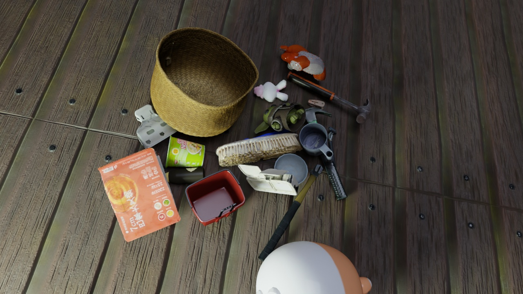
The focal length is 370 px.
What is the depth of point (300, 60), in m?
1.272
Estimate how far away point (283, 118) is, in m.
1.165
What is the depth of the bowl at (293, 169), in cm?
118.0
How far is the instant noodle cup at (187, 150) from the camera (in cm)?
113.2
